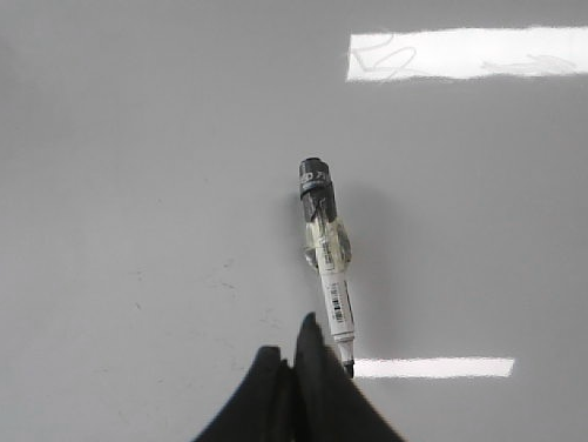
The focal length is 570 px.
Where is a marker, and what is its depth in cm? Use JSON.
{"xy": [326, 241], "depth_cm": 35.1}
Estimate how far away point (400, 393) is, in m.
0.355
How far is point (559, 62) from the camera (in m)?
0.412
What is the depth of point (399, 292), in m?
0.370
